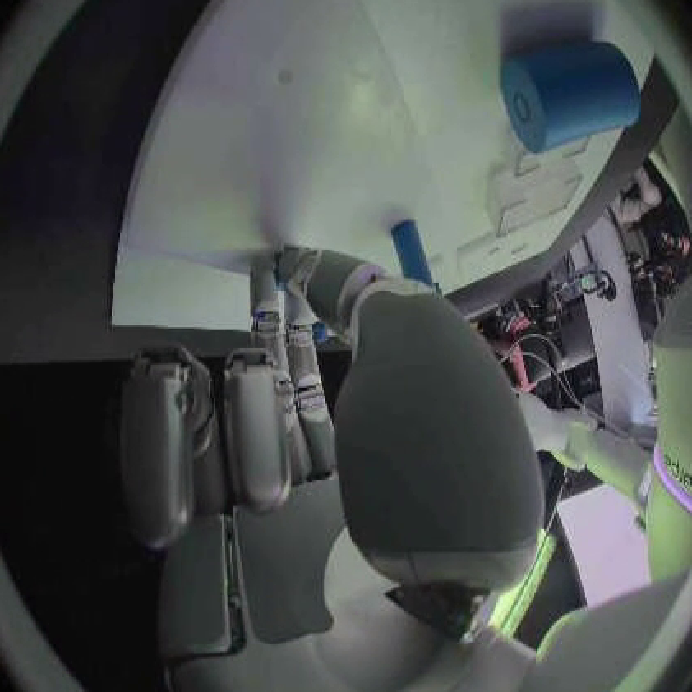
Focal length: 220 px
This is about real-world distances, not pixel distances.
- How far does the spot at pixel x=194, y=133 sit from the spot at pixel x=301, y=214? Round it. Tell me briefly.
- approx 6cm
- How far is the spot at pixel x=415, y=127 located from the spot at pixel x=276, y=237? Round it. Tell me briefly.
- About 8cm, straight-line.
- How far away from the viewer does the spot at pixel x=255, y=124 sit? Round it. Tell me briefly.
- 6cm from the camera.
